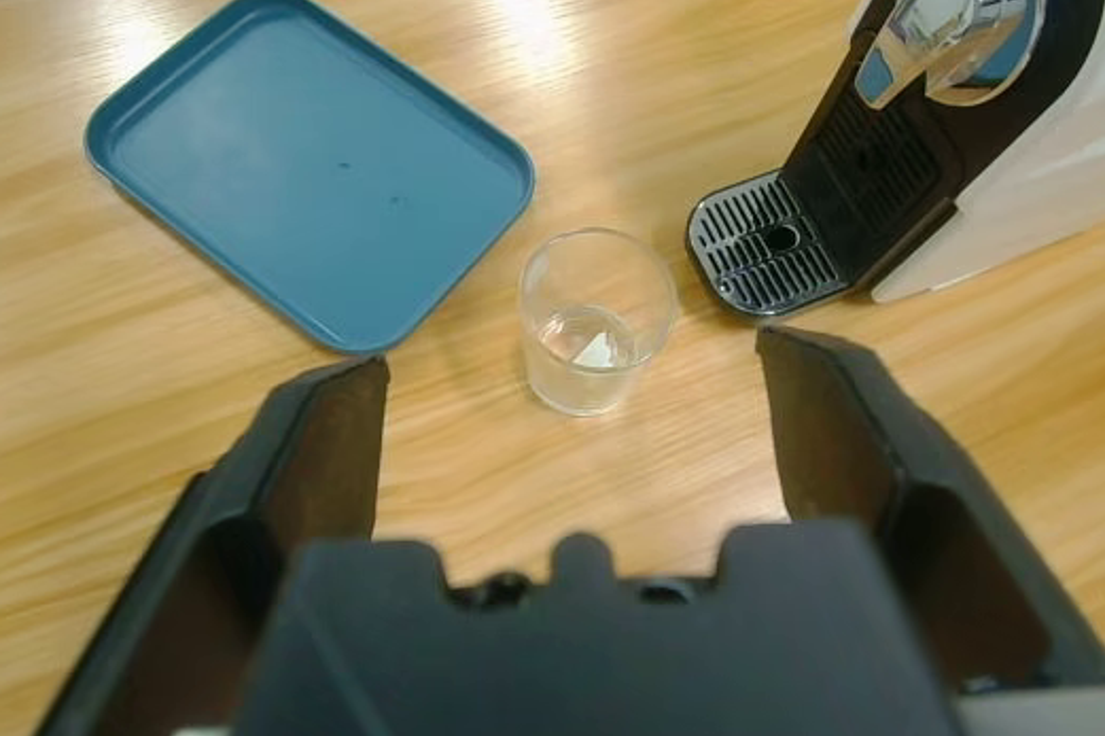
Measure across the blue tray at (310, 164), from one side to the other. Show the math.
Actual size ~ 17.4 cm
Opposite edges: (225, 270), (389, 54)
Size in pixels = sqrt((389 - 225)**2 + (270 - 54)**2) = 271 px
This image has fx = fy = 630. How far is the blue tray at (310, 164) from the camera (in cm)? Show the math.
Depth = focal length * actual size / size in pixels = 630 * 17.4 / 271 = 40.5 cm
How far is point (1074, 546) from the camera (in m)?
0.345
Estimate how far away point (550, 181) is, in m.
0.392
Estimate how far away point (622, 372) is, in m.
0.307
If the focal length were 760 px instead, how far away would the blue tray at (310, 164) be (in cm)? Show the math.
Depth = focal length * actual size / size in pixels = 760 * 17.4 / 271 = 48.8 cm
